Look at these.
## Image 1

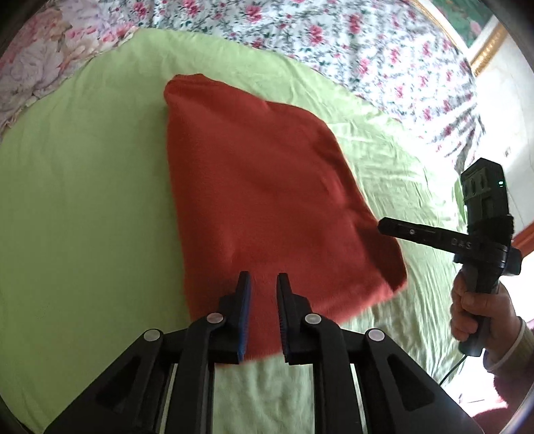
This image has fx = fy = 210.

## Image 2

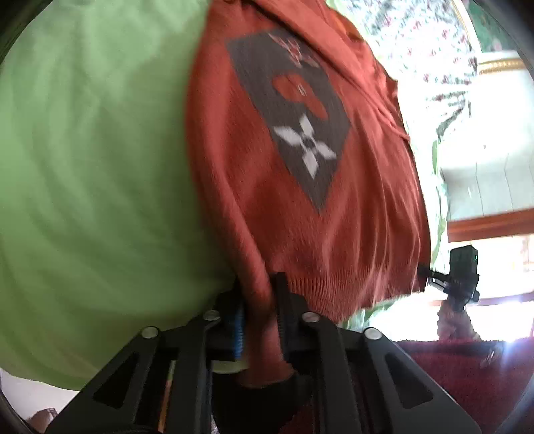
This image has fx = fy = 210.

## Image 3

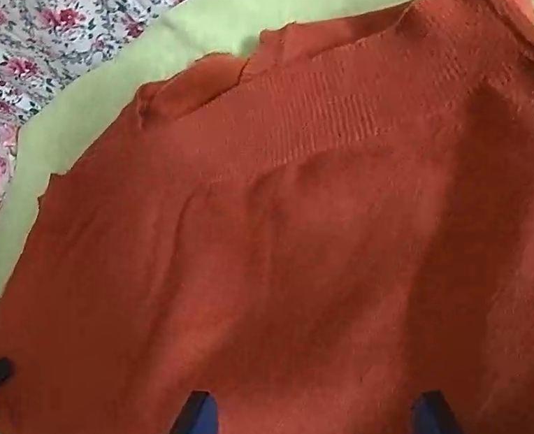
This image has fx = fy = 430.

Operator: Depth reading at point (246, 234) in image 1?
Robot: ~162 millimeters
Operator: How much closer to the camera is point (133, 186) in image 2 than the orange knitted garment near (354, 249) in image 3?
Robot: 101 millimeters
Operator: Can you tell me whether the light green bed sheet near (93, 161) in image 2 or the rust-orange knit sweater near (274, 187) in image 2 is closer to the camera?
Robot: The light green bed sheet
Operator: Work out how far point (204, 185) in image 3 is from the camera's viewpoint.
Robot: ~276 millimeters
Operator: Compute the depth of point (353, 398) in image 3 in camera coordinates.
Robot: ~156 millimeters
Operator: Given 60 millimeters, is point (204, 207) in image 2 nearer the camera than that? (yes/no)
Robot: No
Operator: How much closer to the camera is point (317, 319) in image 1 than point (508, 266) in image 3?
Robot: 67 millimeters
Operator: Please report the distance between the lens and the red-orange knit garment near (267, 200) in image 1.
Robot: ~189 millimeters
